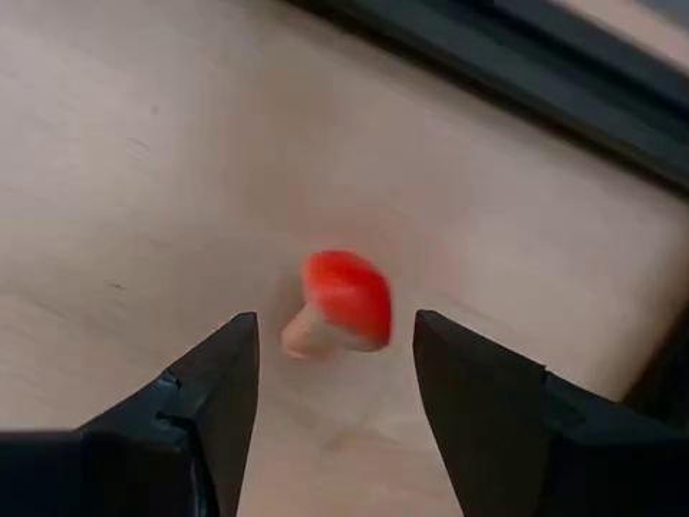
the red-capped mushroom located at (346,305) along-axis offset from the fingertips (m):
0.015
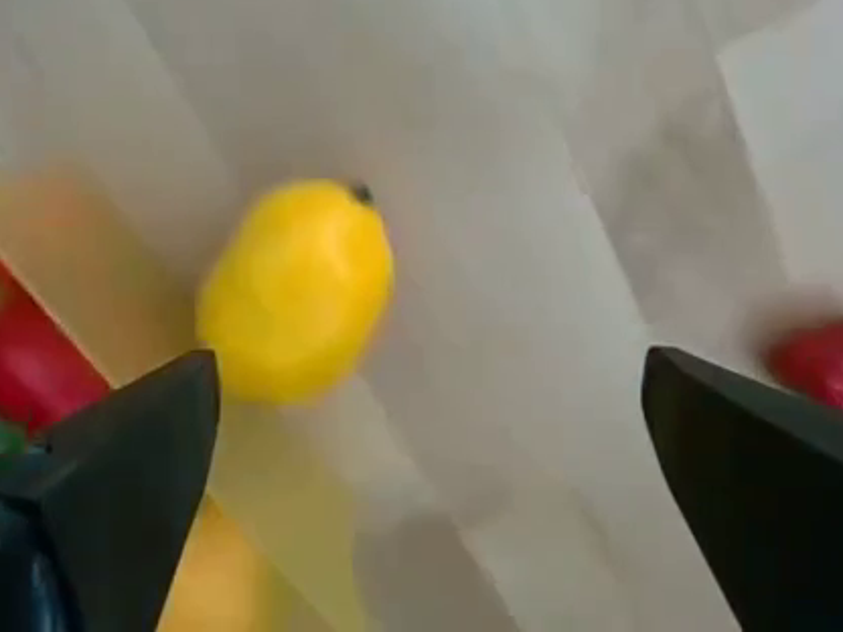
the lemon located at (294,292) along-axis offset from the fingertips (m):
0.062
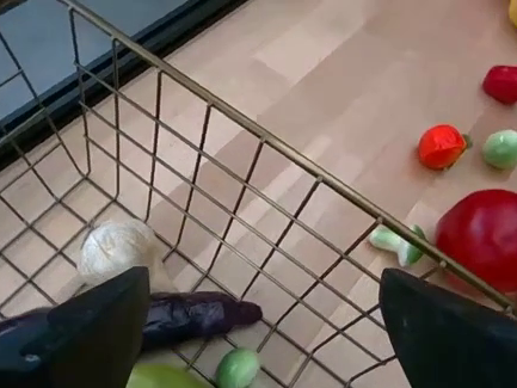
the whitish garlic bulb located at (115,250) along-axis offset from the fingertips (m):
0.103
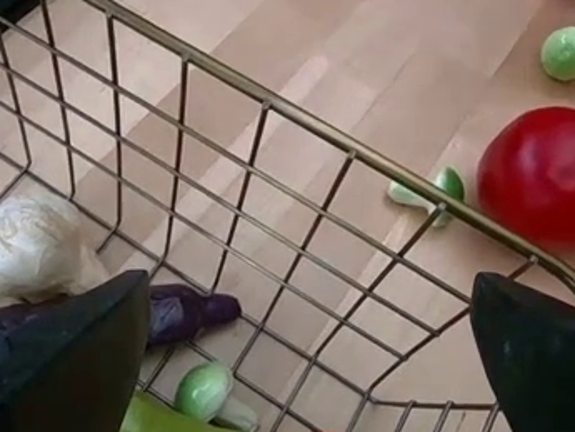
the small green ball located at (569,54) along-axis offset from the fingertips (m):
0.231
